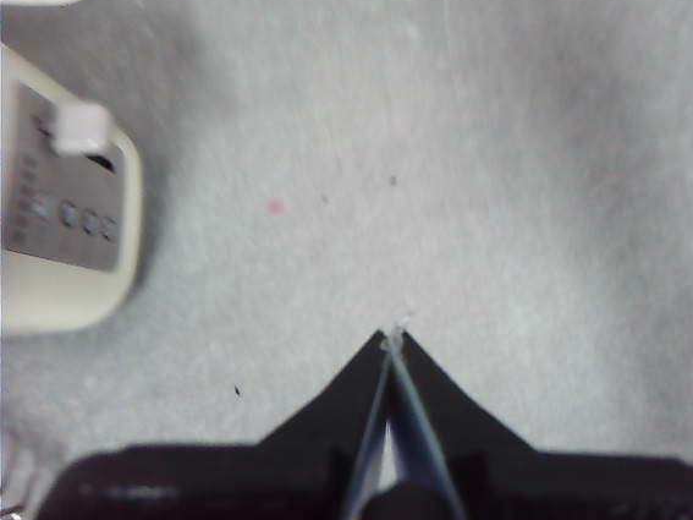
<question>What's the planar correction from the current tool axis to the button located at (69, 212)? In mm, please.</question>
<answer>178 mm left / 24 mm down</answer>
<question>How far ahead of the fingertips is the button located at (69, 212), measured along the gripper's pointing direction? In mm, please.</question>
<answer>167 mm</answer>
